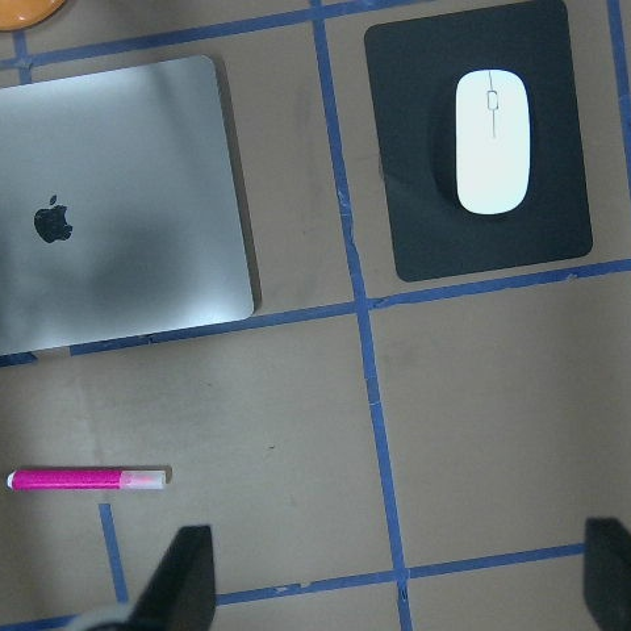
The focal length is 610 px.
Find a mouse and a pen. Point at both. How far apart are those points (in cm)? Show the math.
Mouse: pixel (493, 143), depth ≈ 47.3 cm
Pen: pixel (87, 479), depth ≈ 51.2 cm
Offset in the image plane ≈ 42.8 cm
Depth offset = 51.2 - 47.3 = 3.9 cm
Straight-line distance = sqrt(offset in the image plane^2 + depth offset^2) = sqrt(42.8^2 + 3.9^2) = 43.0 cm
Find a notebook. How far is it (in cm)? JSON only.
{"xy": [84, 224], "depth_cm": 49.4}
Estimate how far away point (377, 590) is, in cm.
53.4
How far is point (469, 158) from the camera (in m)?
0.475
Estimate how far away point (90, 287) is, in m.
0.499
